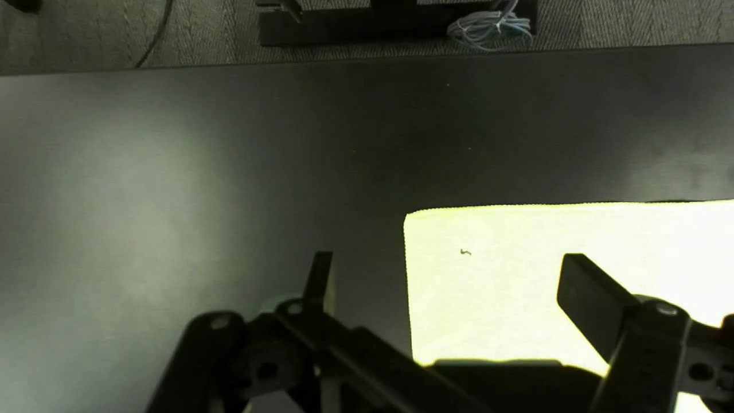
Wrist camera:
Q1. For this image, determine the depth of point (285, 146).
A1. Depth: 327 mm.

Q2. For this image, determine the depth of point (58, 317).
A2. Depth: 370 mm.

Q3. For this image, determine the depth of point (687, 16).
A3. Depth: 921 mm.

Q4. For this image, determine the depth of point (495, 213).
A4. Depth: 323 mm.

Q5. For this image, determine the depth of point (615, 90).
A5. Depth: 299 mm.

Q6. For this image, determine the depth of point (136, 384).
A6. Depth: 376 mm.

